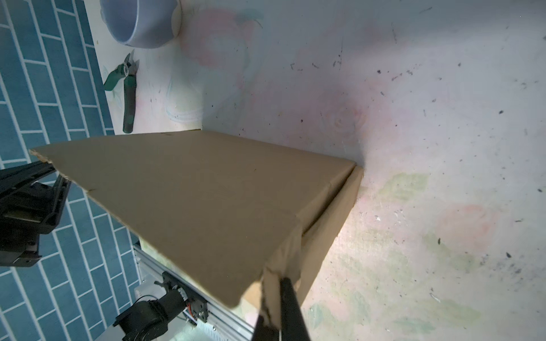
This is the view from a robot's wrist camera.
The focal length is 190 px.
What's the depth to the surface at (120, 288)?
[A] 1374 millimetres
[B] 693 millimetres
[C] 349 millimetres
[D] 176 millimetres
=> B
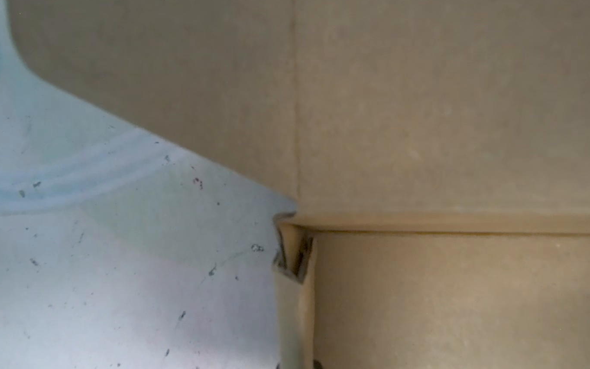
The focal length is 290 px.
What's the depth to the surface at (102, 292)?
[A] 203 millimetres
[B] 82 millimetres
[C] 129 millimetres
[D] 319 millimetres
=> C
